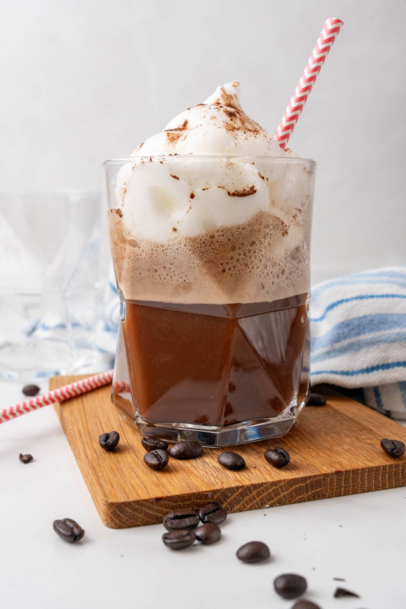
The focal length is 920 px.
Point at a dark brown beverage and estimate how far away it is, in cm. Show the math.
Location: (215, 359)
Edges: (128, 363), (303, 356)
Span in pixels = sqrt((303 - 128)^2 + (363 - 356)^2) = 175 px
True span: about 6.9 cm
Depth = focal length * true span / span in pixels = 920 * 6.9 / 175 = 36.3 cm
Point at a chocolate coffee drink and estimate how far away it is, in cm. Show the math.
Location: (211, 276)
Edges: (211, 96), (217, 444)
Span in pixels = sqrt((217 - 211)^2 + (444 - 96)^2) = 348 px
True span: about 13.5 cm
Depth = focal length * true span / span in pixels = 920 * 13.5 / 348 = 35.7 cm
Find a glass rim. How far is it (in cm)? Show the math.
Location: (207, 156)
Edges: (105, 159), (316, 161)
Span in pixels = sqrt((316 - 105)^2 + (161 - 159)^2) = 211 px
True span: about 8.1 cm
Depth = focal length * true span / span in pixels = 920 * 8.1 / 211 = 35.3 cm
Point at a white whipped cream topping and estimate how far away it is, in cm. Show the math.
Location: (204, 177)
Edges: (118, 203), (288, 150)
Span in pixels = sqrt((288 - 118)^2 + (203 - 150)^2) = 178 px
True span: about 6.7 cm
Depth = focal length * true span / span in pixels = 920 * 6.7 / 178 = 34.6 cm
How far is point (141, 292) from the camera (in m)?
0.361
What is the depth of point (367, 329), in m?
0.425
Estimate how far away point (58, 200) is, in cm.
49.1
